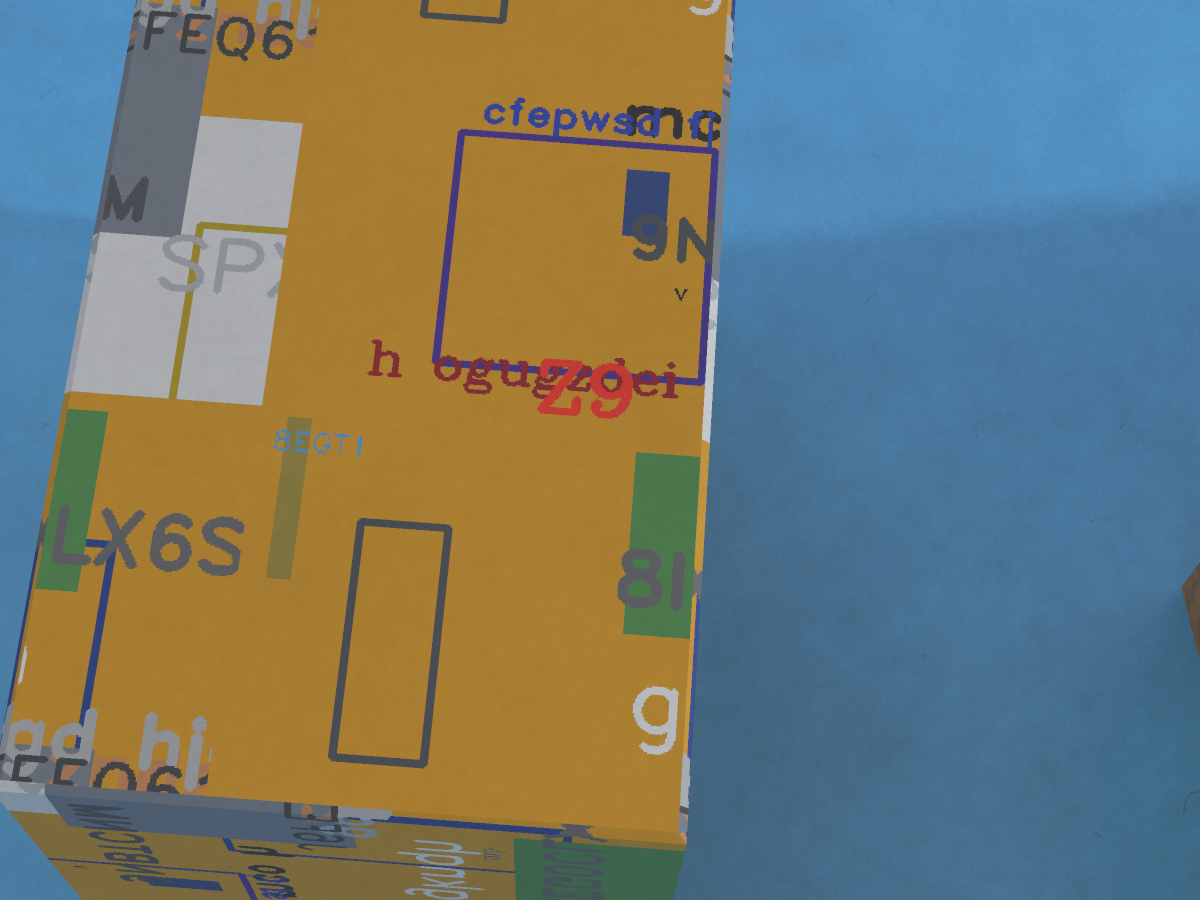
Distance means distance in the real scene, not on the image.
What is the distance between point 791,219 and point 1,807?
190 mm

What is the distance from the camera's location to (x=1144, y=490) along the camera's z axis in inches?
17.35

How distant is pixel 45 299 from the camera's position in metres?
0.451

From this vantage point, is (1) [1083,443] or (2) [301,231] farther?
(1) [1083,443]

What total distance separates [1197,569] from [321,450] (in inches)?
9.91

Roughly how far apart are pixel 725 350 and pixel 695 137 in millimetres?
225

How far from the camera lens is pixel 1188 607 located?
16.94 inches

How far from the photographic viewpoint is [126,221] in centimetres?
22.1

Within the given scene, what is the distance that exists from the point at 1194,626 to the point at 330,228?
254 millimetres

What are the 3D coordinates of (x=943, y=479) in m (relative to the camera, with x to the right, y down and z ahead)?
(0.066, 0.006, 0.441)

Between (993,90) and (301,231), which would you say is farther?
(993,90)

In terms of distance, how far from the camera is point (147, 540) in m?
0.208

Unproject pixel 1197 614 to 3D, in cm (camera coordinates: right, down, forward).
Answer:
(11.1, 3.1, 42.6)

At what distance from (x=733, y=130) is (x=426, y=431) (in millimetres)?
269

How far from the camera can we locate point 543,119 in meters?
0.227

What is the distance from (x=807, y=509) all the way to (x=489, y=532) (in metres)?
0.234

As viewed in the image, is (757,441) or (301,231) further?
(757,441)

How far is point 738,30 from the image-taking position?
0.480 metres

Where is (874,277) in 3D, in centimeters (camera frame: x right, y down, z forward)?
(5.5, -3.4, 45.8)

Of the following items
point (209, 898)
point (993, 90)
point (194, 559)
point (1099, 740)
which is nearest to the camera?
point (194, 559)

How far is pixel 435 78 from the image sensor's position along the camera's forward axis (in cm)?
22.8

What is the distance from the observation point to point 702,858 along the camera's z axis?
410 millimetres

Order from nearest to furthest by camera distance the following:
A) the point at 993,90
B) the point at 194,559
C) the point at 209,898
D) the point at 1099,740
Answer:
the point at 194,559
the point at 209,898
the point at 1099,740
the point at 993,90
